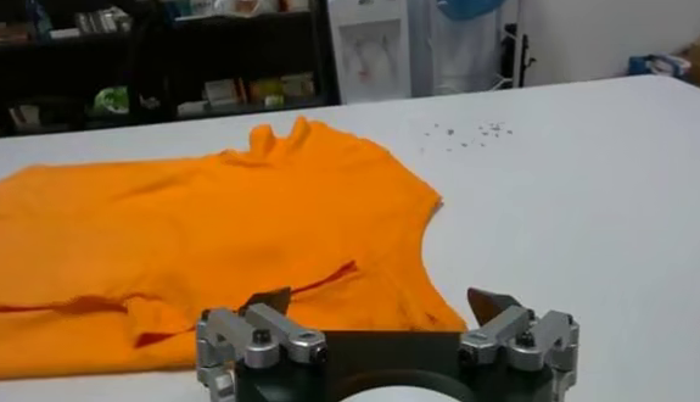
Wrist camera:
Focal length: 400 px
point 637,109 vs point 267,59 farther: point 267,59
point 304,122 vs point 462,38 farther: point 462,38
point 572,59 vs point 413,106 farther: point 572,59
